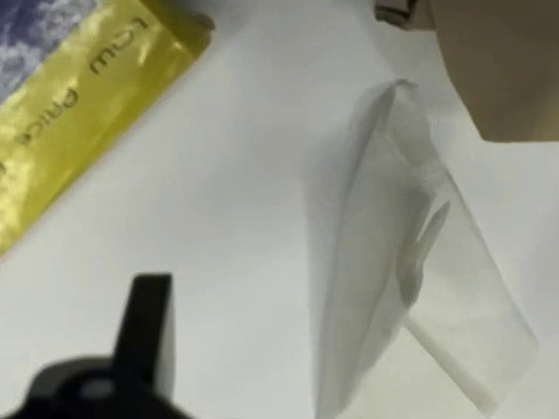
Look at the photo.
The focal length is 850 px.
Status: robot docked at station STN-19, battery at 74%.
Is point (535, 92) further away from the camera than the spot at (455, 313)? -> no
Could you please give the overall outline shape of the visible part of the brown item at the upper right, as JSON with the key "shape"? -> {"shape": "angular, with straight edges"}
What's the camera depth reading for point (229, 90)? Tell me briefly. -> The image puts point (229, 90) at a depth of 9.6 inches.
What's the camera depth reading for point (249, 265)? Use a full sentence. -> The distance between the camera and point (249, 265) comes out to 10.2 inches.
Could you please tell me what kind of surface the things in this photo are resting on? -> They are resting on a plain, smooth white surface.
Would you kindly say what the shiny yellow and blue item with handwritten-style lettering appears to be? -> It appears to be a plastic bag or packet of some product.
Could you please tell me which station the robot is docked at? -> Station STN-19.
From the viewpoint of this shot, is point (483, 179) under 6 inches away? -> no
